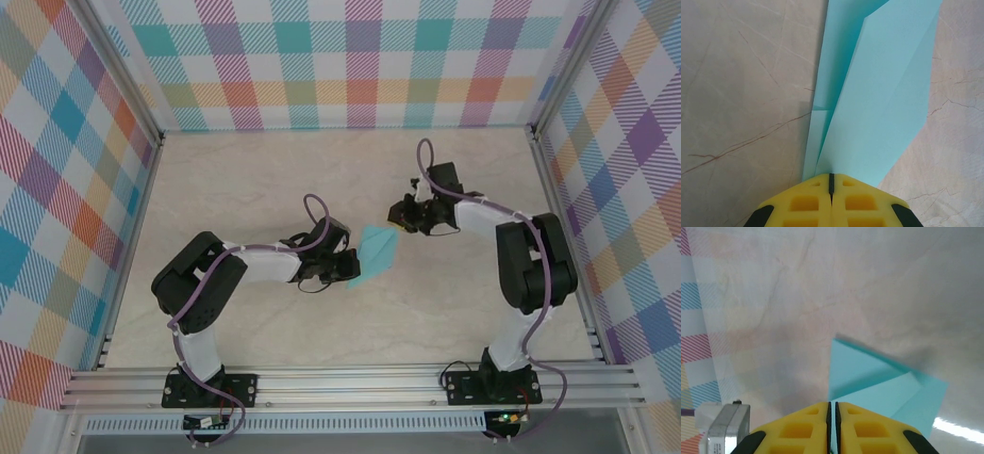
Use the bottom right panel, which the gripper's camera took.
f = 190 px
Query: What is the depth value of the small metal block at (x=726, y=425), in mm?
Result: 156 mm
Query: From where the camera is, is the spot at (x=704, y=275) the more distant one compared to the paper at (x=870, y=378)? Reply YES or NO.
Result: YES
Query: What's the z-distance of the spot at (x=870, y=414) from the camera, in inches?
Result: 2.9 in
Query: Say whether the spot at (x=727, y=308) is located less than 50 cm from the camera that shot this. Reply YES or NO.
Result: YES
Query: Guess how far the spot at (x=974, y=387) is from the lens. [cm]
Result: 9.9 cm
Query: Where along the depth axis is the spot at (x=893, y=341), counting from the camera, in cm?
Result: 12.9 cm
